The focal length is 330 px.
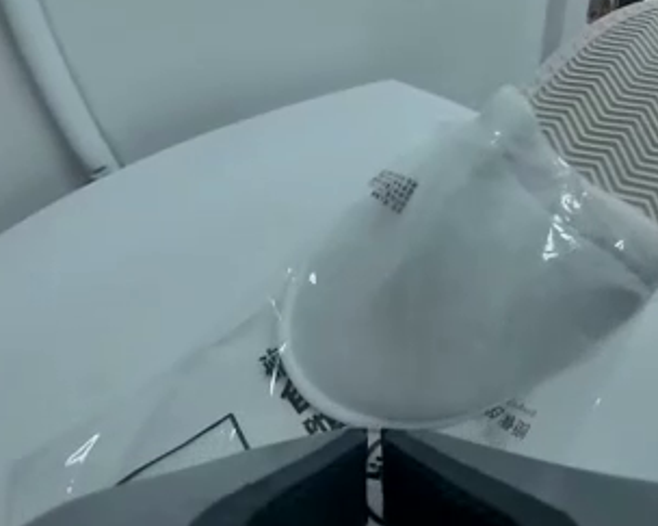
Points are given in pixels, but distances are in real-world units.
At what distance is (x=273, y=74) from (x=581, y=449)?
53.3 cm

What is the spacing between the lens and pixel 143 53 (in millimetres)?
364

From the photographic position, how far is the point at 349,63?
48.1 centimetres

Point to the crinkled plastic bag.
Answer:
[433, 306]

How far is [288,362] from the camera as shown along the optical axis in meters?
0.157

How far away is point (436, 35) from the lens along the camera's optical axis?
49.4cm

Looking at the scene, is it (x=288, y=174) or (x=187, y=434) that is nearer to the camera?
(x=187, y=434)

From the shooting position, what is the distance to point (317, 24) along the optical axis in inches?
16.74

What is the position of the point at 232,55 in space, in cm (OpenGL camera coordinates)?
(-13.8, 28.7, -41.1)

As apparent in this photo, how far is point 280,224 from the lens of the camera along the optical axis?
23.6cm

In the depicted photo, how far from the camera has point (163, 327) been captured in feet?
0.607

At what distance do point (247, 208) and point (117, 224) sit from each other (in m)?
0.132

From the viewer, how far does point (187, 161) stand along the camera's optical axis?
0.343m

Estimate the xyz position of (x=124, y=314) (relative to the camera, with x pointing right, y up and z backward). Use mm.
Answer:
(-134, -32, -198)

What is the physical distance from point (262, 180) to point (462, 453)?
0.258m

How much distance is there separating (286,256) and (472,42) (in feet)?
1.972

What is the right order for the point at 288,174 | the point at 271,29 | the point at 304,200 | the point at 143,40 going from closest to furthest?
the point at 304,200 → the point at 288,174 → the point at 143,40 → the point at 271,29

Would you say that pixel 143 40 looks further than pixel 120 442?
Yes
